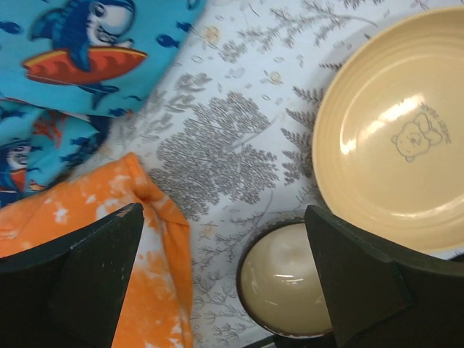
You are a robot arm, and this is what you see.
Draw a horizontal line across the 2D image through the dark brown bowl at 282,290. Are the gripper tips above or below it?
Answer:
In the 2D image, the gripper tips are above the dark brown bowl at 282,290.
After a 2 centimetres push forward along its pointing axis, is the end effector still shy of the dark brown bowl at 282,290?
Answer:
no
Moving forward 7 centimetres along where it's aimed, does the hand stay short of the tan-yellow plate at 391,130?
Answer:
yes
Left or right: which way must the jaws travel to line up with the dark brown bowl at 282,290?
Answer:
Right, I think.
